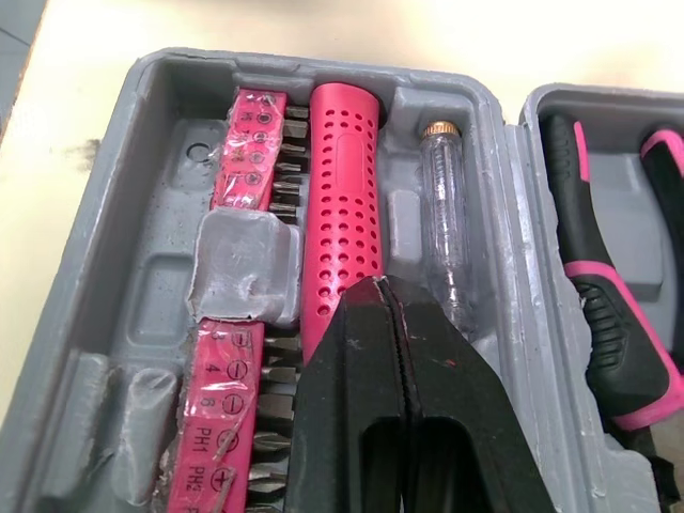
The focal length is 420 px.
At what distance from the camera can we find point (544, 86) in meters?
0.139

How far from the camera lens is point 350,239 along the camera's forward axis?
0.114m

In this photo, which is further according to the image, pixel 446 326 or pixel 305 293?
pixel 305 293

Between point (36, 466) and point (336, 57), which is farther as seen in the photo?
point (336, 57)

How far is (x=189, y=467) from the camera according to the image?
93 mm

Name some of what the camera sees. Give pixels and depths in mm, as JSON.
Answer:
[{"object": "pink handle", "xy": [337, 203], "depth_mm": 118}]

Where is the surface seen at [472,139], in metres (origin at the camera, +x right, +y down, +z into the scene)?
(0.041, -0.038, 0.133)

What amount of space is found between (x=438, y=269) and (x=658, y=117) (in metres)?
0.099

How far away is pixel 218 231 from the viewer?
0.375 feet

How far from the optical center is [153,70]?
12.9 cm

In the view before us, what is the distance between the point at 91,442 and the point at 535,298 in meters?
0.114

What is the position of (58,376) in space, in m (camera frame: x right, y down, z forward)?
(-0.066, 0.027, 0.095)

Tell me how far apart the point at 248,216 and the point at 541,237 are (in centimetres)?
8.3

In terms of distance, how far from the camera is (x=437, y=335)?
71 mm

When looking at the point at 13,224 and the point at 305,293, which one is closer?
the point at 305,293

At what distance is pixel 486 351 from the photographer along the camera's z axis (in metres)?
0.109

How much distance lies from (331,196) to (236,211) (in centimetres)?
2.7

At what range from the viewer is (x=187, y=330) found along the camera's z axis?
0.112 metres
